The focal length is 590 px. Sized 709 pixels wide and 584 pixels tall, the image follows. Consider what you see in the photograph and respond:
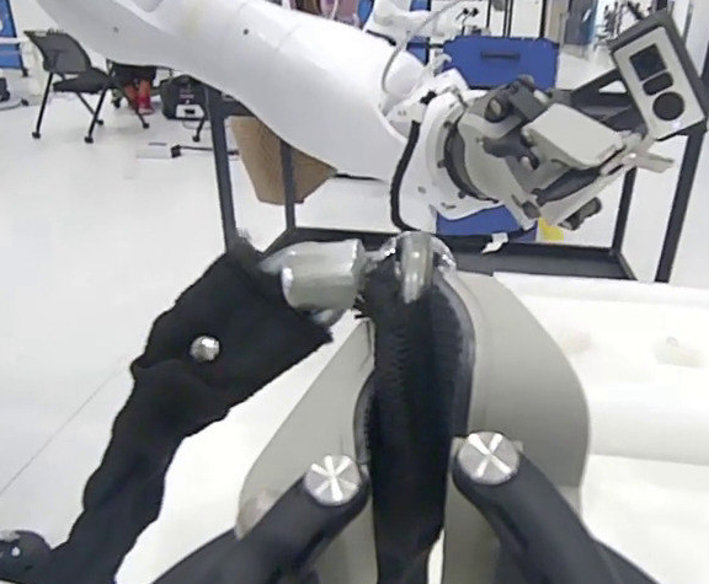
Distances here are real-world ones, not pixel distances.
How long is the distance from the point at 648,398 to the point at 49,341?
1774 mm

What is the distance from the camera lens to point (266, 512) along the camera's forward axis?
8.1 centimetres

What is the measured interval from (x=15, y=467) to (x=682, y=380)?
1.372 meters

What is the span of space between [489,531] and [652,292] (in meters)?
0.520

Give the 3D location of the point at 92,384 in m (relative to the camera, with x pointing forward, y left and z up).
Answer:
(1.596, 0.685, -0.248)

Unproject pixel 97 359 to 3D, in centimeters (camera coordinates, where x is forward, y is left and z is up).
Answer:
(170.2, 71.5, -19.6)

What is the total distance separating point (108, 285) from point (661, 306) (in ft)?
6.376

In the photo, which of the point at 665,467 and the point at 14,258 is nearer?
the point at 665,467

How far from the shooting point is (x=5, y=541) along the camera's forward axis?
3.291 ft

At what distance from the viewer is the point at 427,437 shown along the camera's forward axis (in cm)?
10.4

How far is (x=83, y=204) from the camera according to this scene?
2837mm

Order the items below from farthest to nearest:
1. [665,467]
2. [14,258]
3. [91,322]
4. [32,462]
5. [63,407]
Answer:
[14,258] > [91,322] > [63,407] > [32,462] > [665,467]

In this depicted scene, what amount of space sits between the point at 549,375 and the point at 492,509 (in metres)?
0.023

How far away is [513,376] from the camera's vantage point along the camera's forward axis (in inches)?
3.42

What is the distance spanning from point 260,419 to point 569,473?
0.392 meters

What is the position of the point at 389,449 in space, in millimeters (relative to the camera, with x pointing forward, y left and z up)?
(106, -5, -29)

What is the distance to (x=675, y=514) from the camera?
13.53 inches

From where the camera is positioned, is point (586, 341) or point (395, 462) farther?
point (586, 341)

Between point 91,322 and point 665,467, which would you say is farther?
point 91,322

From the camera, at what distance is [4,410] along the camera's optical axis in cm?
150.0

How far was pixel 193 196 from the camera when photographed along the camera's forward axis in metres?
2.971

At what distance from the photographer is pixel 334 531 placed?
79mm

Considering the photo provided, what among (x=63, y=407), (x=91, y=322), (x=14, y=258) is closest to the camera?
(x=63, y=407)
